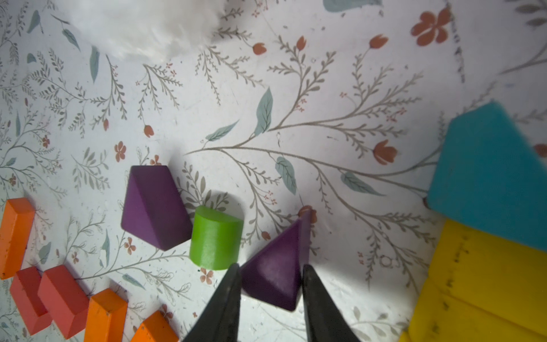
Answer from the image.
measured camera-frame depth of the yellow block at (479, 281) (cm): 7.7
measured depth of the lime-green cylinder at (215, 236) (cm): 12.0
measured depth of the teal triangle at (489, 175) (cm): 6.5
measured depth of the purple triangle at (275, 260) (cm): 9.6
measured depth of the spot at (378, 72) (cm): 10.3
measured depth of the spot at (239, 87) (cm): 13.2
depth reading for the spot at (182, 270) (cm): 15.0
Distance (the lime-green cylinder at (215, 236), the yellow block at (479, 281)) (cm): 12.7
